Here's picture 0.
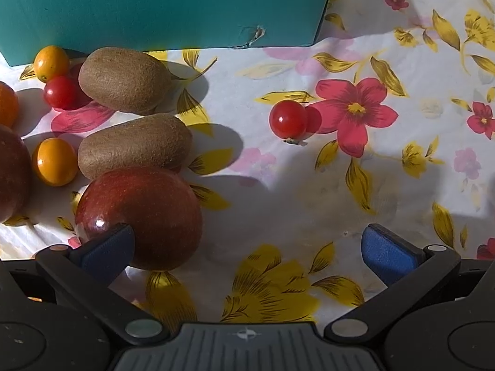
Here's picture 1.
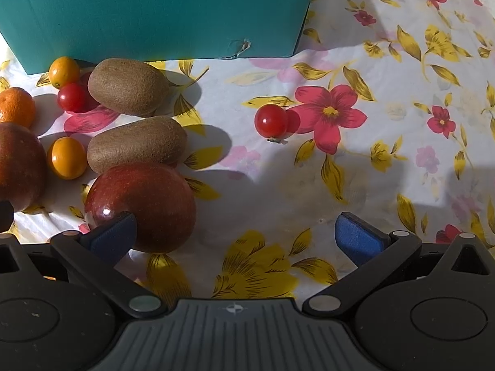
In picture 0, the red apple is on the left.
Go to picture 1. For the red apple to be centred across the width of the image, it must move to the right.
